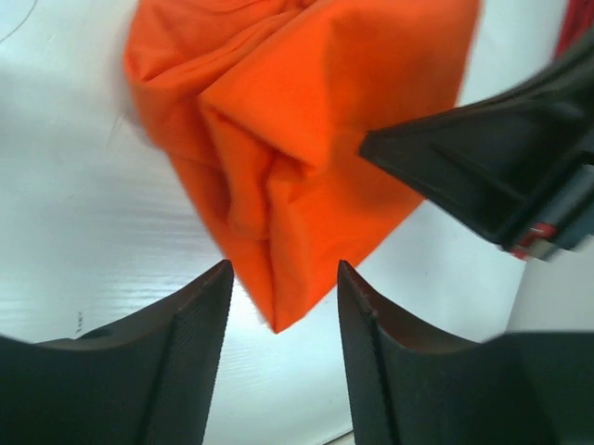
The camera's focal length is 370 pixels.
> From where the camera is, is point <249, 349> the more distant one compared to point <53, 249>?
yes
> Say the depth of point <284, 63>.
0.153 m
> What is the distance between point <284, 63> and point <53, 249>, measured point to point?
0.141 m
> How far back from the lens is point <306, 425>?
0.354 m
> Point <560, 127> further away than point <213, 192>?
no
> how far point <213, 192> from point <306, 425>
0.262 m
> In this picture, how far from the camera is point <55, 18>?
0.156 m
